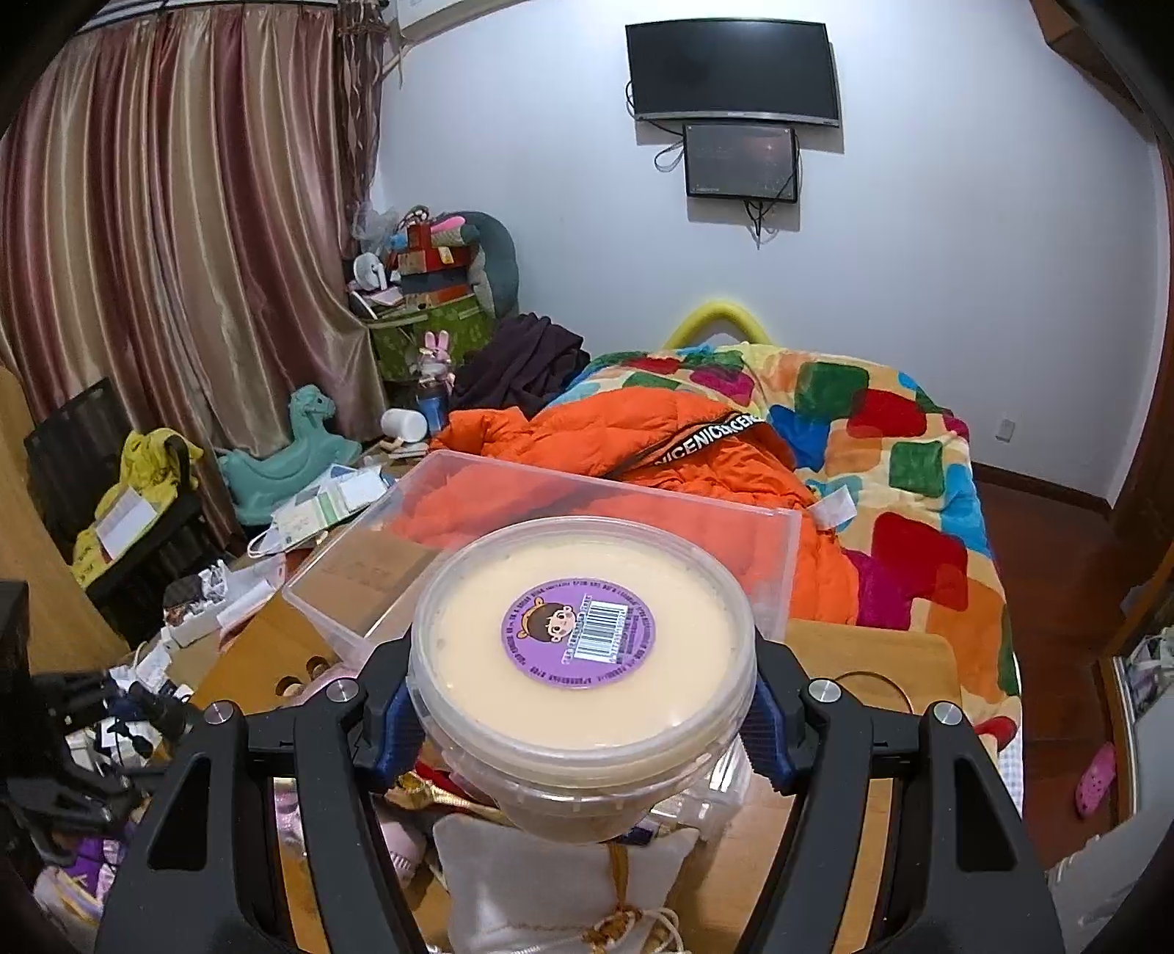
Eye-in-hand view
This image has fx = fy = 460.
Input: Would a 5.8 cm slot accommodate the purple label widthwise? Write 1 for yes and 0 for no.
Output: 1
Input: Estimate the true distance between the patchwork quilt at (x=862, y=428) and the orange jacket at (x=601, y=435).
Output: Approximately 53.3 cm.
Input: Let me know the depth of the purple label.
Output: Approximately 8.0 cm.
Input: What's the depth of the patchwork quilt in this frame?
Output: Approximately 66.3 cm.
